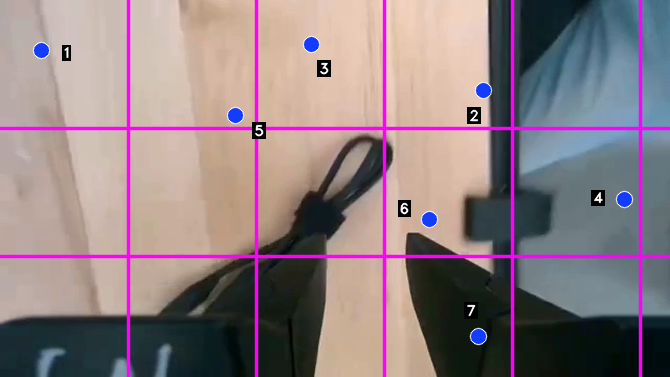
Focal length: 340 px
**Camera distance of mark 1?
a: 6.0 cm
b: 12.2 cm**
b

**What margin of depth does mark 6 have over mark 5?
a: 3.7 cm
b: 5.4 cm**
a

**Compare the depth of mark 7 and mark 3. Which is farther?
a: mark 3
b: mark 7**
a

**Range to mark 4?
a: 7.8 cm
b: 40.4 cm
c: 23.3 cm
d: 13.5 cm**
c

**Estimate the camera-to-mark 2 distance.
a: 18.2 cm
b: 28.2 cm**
a

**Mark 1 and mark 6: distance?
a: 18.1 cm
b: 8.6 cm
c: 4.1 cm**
a

